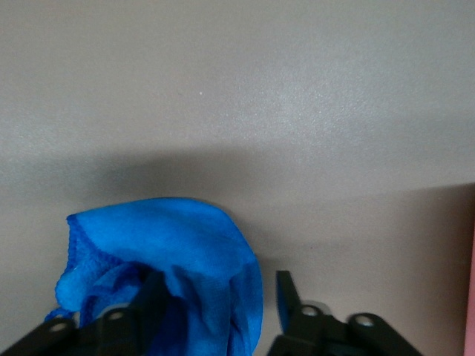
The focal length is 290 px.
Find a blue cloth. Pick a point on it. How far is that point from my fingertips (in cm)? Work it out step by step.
Where the fingertips would meet: at (220, 283), depth ≈ 16.4 cm
Blue cloth: at (183, 237), depth ≈ 15.7 cm
Ahead = object depth - fingertip depth = 15.7 - 16.4 = -0.7 cm
Right of the fingertips ≈ -2.0 cm
Down from the fingertips ≈ -2.8 cm
Distance = sqrt(ahead^2 + right^2 + down^2) = sqrt((-0.7)^2 + (-2.0)^2 + (-2.8)^2) = 3.5 cm
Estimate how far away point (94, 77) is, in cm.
17.2
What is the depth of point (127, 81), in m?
0.173
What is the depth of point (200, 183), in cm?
18.1
